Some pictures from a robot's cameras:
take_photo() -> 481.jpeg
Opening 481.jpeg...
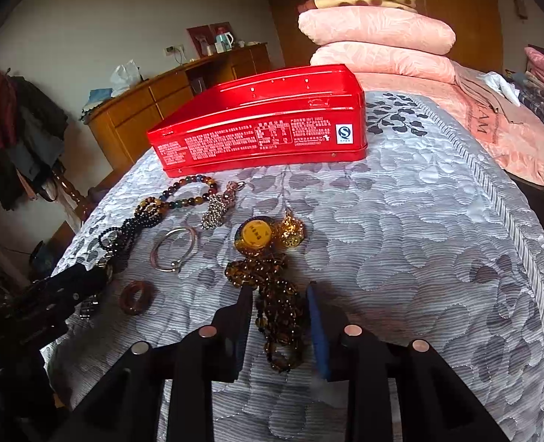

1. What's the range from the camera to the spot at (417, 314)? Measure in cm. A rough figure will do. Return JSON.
{"value_cm": 10}
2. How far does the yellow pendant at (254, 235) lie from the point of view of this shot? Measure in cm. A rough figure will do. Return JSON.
{"value_cm": 16}
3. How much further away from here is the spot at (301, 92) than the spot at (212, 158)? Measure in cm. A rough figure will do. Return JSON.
{"value_cm": 13}
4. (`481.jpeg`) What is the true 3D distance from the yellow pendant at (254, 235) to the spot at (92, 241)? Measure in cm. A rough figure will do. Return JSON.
{"value_cm": 23}
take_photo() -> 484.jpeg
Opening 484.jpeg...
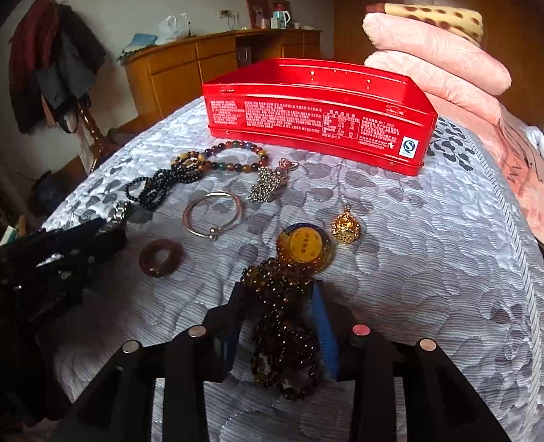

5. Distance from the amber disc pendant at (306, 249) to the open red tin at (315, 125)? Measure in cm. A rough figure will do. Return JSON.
{"value_cm": 13}
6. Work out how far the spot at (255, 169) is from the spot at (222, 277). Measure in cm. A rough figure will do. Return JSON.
{"value_cm": 11}
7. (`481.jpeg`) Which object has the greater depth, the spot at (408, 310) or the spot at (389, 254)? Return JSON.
{"value": "spot at (389, 254)"}
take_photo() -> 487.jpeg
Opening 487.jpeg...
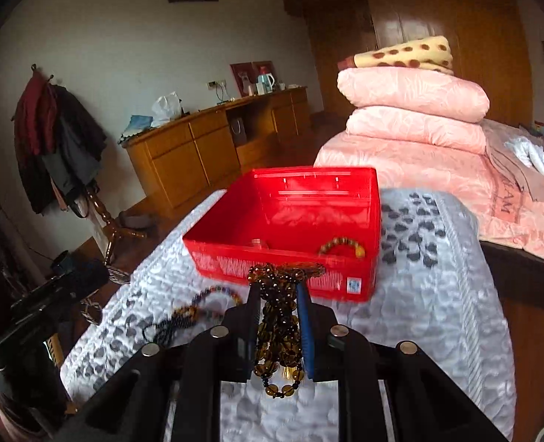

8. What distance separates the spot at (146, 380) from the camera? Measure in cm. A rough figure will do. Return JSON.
{"value_cm": 5}
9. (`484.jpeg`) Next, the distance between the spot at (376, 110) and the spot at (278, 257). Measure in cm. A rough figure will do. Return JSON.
{"value_cm": 15}
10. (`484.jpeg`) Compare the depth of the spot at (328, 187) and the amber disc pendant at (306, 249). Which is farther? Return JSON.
{"value": "spot at (328, 187)"}
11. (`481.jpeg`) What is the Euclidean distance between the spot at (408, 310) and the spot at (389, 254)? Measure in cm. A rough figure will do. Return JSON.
{"value_cm": 4}
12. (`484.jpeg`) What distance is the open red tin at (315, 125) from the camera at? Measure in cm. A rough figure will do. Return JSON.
{"value_cm": 20}
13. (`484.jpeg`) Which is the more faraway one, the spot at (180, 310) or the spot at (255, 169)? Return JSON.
{"value": "spot at (255, 169)"}
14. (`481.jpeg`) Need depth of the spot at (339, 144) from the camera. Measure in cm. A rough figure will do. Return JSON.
{"value_cm": 20}
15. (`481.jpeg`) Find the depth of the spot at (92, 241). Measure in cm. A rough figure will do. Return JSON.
{"value_cm": 23}
